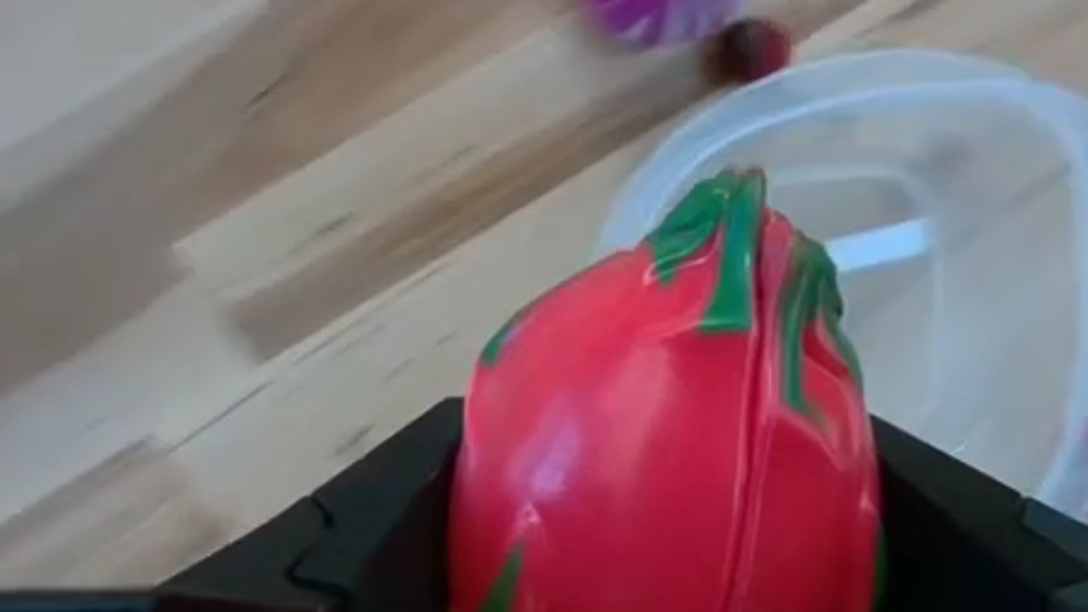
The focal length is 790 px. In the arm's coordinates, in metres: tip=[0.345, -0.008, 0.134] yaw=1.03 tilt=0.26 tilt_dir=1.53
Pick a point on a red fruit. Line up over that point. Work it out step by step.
Red fruit: at (666, 504)
Spot straight below the gripper: (656, 438)
Gap right in the picture ≈ -0.010 m
Gap up in the picture ≈ 0.008 m, ignoring height (the point only appears below the landing spot because of the viewpoint)
Picture right, in the arm's axes = (cos(yaw), sin(yaw)) = (cos(1.03), sin(1.03)) = (0.515, 0.857)
Picture up, in the arm's axes = (-sin(yaw), cos(yaw)) = (-0.857, 0.515)
Move = gap right × picture right + gap up × picture up = -0.010 × (0.515, 0.857) + 0.008 × (-0.857, 0.515) = (-0.012, -0.004) m
Goal = tip + move = (0.345, -0.008) + (-0.012, -0.004) = (0.333, -0.012) m
Length of the move = √((-0.012)² + (-0.004)²) = 0.013 m
Lined up already (within 0.02 m)? 0.013 < 0.02, so yes
